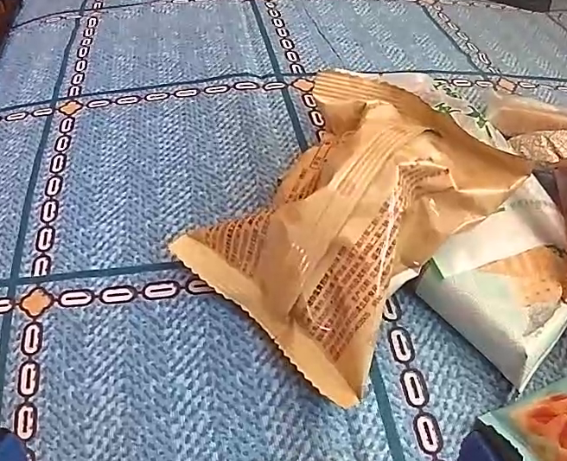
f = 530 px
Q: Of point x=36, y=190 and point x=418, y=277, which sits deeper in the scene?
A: Point x=36, y=190
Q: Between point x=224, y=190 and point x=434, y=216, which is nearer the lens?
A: Point x=434, y=216
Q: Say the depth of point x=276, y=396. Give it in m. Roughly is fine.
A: 0.16 m
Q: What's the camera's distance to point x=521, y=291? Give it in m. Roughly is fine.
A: 0.17 m
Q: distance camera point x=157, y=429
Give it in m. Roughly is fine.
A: 0.15 m
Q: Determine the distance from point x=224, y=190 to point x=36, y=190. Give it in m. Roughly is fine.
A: 0.09 m
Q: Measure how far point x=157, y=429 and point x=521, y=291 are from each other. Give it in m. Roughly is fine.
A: 0.13 m
